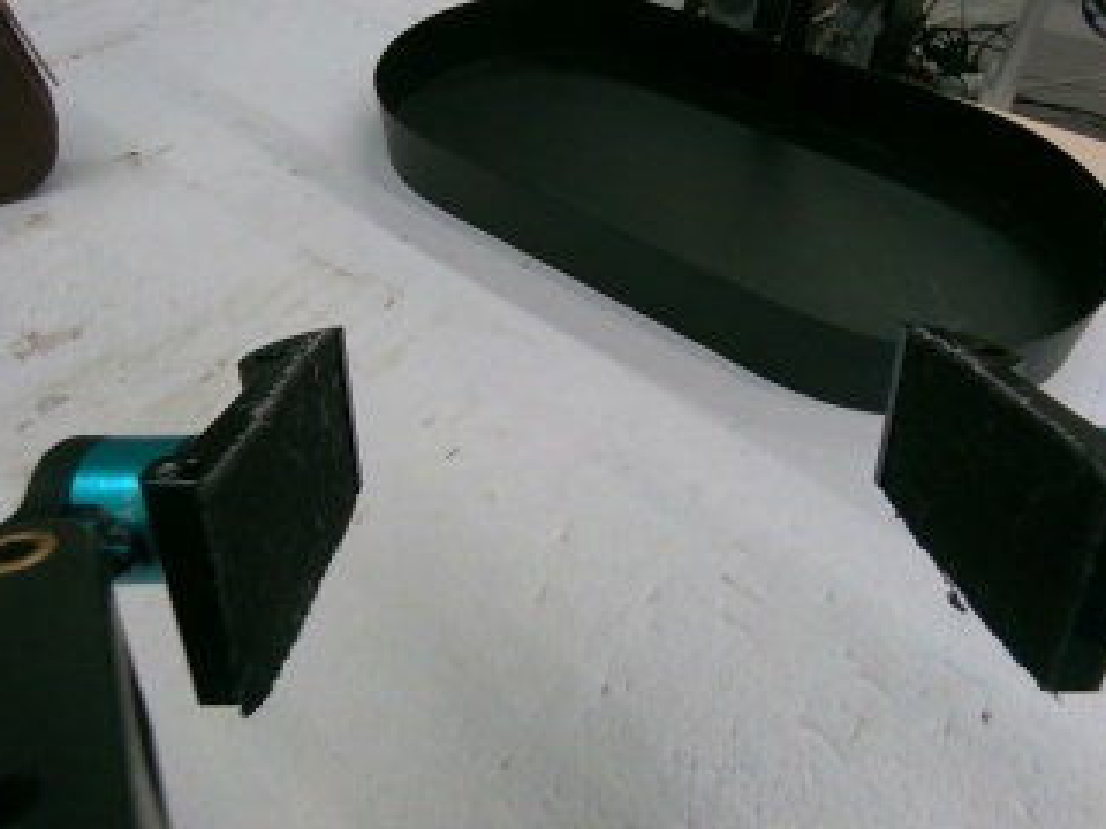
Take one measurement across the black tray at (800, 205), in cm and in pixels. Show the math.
Real span ≈ 28.6 cm
Edges: (378, 79), (1089, 316)
Apparent span = sqrt((1089 - 378)^2 + (316 - 79)^2) = 749 px
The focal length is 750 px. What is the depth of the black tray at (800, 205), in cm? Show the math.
Depth = focal length * real span / apparent span = 750 * 28.6 / 749 = 28.6 cm
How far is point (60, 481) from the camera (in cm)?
8.2
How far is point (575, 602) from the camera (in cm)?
18.9
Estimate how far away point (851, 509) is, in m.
0.207
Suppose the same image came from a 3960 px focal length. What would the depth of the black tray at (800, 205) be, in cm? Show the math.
Depth = focal length * real span / apparent span = 3960 * 28.6 / 749 = 151.2 cm
